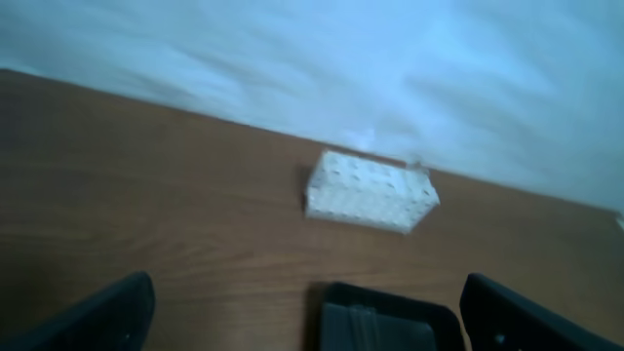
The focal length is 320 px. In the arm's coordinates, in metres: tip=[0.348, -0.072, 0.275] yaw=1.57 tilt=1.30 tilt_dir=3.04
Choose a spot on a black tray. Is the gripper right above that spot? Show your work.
Black tray: at (384, 317)
Going straight down, the gripper lands: below the image
Error right in the image ≈ 0.192 m
Error up in the image ≈ 0.132 m
Image right, in the arm's axes = (cos(yaw), sin(yaw)) = (cos(1.57), sin(1.57)) = (0.001, 1.000)
Image up, in the arm's axes = (-sin(yaw), cos(yaw)) = (-1.000, 0.001)
Move = error right × image right + error up × image up = 0.192 × (0.001, 1.000) + 0.132 × (-1.000, 0.001) = (-0.132, 0.192) m
Target = tip + move = (0.348, -0.072) + (-0.132, 0.192) = (0.216, 0.120) m
Distance to move = √((-0.132)² + 0.192²) = 0.233 m
Lined up (within 0.02 m)? 0.233 ≥ 0.02, so no
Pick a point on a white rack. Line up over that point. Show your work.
White rack: at (370, 191)
Going straight down, the gripper lands: below the image
Error right in the image ≈ 0.148 m
Error up in the image ≈ 0.272 m
Image right, in the arm's axes = (cos(yaw), sin(yaw)) = (cos(1.57), sin(1.57)) = (0.001, 1.000)
Image up, in the arm's axes = (-sin(yaw), cos(yaw)) = (-1.000, 0.001)
Move = error right × image right + error up × image up = 0.148 × (0.001, 1.000) + 0.272 × (-1.000, 0.001) = (-0.272, 0.148) m
Target = tip + move = (0.348, -0.072) + (-0.272, 0.148) = (0.076, 0.076) m
Distance to move = √((-0.272)² + 0.148²) = 0.310 m
Lined up already (within 0.02 m)? 0.310 ≥ 0.02, so no
